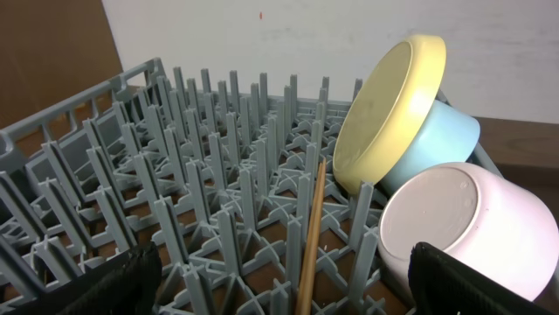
> Say whether the arm needs to shift left or right to align with the plate at x=383, y=110.
A: left
B: right
B
> Robot self-check: advance 30 centimeters in gripper direction; still short of the plate at x=383, y=110?
A: Yes
B: No
B
